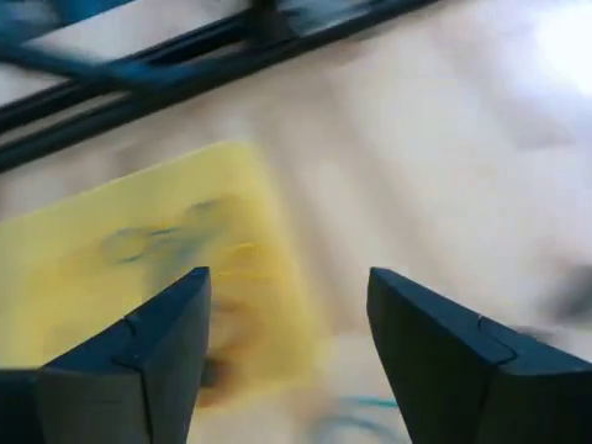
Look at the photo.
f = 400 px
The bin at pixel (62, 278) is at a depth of 36.7 centimetres.
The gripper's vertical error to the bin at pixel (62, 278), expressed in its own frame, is 12.1 centimetres down.
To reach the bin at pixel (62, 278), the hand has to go left.
